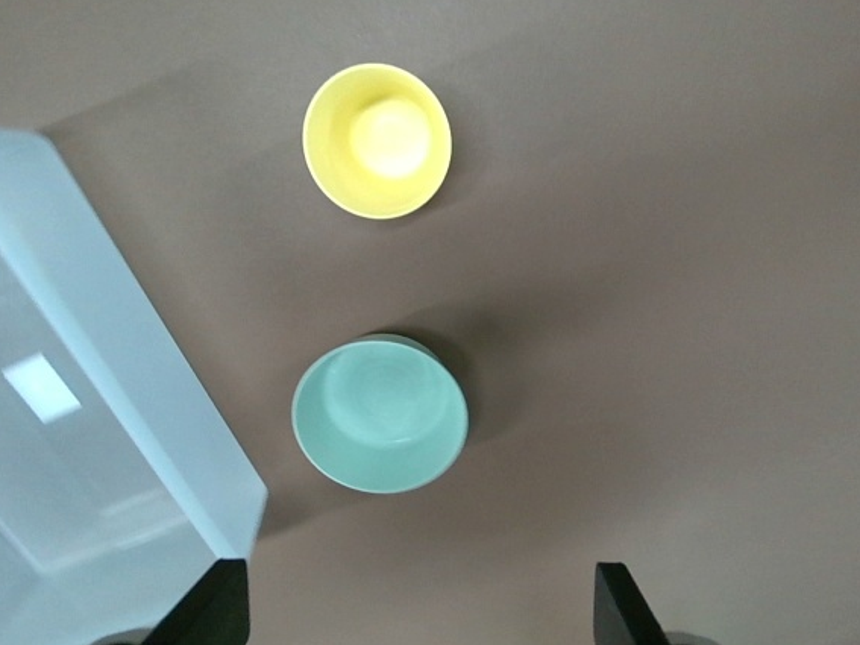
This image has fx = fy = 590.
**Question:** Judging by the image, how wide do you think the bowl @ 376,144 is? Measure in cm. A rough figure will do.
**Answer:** 8 cm

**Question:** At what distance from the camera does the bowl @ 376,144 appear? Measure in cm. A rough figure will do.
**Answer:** 37 cm

